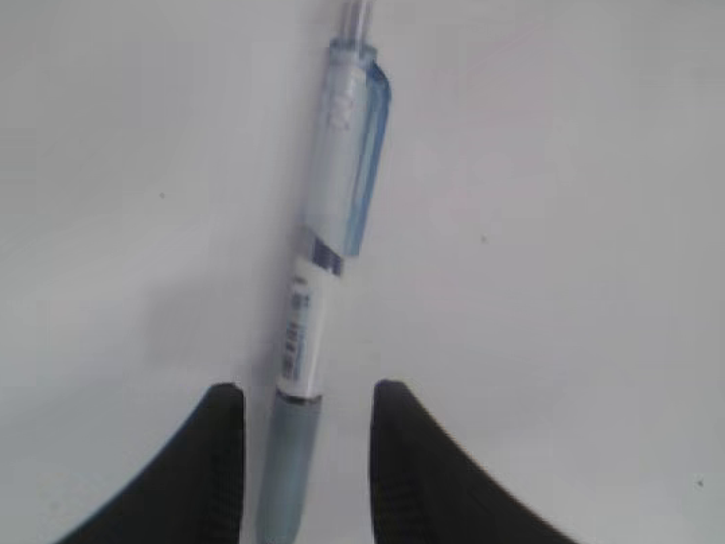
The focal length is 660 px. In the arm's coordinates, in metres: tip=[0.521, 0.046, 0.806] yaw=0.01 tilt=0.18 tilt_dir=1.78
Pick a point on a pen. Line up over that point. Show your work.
Pen: pixel (308, 358)
Spot straight below the gripper: (310, 360)
Error right in the picture ≈ 0.000 m
Error up in the picture ≈ 0.000 m
Picture right, in the arm's axes = (cos(yaw), sin(yaw)) = (cos(0.01), sin(0.01)) = (1.000, 0.010)
Picture up, in the arm's axes = (-sin(yaw), cos(yaw)) = (-0.010, 1.000)
Move = error right × picture right + error up × picture up = 0.000 × (1.000, 0.010) + 0.000 × (-0.010, 1.000) = (0.000, 0.000) m
New position = tip + move = (0.521, 0.046) + (0.000, 0.000) = (0.521, 0.046) m
Length of the move = √(0.000² + 0.000²) = 0.000 m
Lined up already (within 0.02 m)? 0.000 < 0.02, so yes
